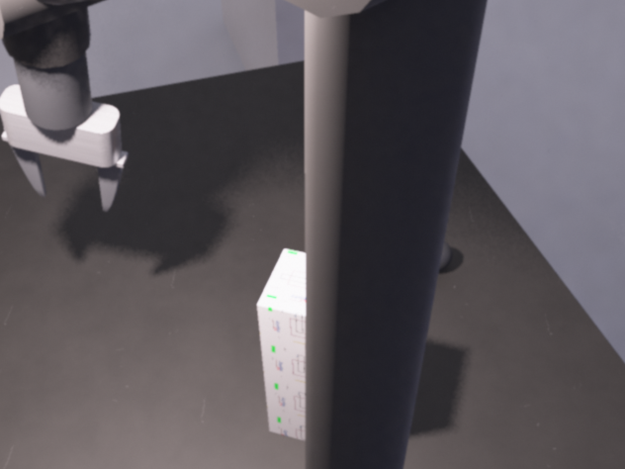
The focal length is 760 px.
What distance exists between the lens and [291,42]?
1.91 meters

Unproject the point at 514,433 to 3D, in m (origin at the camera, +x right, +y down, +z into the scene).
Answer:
(0.200, 0.198, 0.757)

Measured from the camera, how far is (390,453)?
0.44 metres

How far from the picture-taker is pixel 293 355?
0.66 m

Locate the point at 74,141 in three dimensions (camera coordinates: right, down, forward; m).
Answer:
(-0.200, -0.078, 0.629)

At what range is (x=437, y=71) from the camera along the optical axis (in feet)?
0.85

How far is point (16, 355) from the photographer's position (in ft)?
2.74

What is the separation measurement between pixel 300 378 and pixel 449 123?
1.449ft

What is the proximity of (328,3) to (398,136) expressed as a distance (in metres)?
0.06

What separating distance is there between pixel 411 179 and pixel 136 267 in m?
0.70

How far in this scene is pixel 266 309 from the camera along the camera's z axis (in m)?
0.63

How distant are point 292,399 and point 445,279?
0.947 feet

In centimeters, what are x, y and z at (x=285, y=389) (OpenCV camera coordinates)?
(-2.5, 14.4, 70.2)

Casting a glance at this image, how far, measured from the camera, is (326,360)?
1.259ft

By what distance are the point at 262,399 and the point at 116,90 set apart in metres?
1.81

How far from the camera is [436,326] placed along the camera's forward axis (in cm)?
86.0

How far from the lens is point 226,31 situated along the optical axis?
2658 millimetres

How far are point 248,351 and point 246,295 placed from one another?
0.279ft
